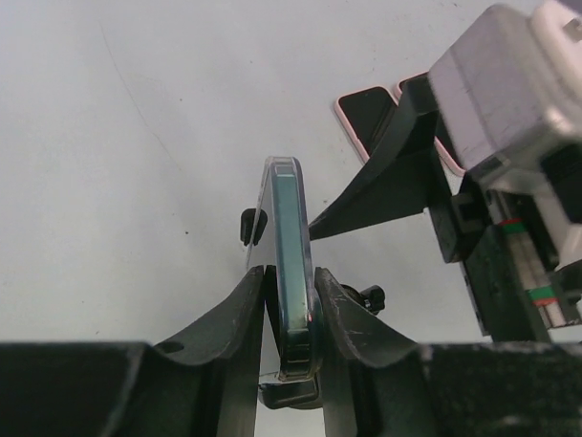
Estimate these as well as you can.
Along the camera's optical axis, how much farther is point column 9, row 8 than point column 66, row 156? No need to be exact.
0.08 meters
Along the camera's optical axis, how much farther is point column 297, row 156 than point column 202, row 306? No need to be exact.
0.08 meters
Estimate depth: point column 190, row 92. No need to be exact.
0.46 meters
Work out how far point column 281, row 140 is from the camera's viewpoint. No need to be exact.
0.44 meters
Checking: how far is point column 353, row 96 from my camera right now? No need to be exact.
0.47 meters
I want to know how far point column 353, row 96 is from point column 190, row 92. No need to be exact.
0.20 meters
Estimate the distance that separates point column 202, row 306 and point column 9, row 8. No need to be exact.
0.47 meters
